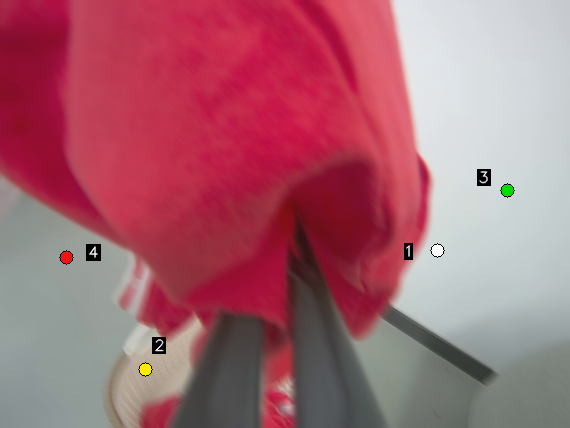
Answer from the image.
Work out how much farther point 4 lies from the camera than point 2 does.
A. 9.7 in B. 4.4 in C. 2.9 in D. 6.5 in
A

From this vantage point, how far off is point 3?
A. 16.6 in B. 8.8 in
A

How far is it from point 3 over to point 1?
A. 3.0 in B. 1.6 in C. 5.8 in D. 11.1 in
C

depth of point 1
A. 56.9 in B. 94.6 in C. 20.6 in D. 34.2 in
C

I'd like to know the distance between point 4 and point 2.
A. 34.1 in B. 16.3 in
B

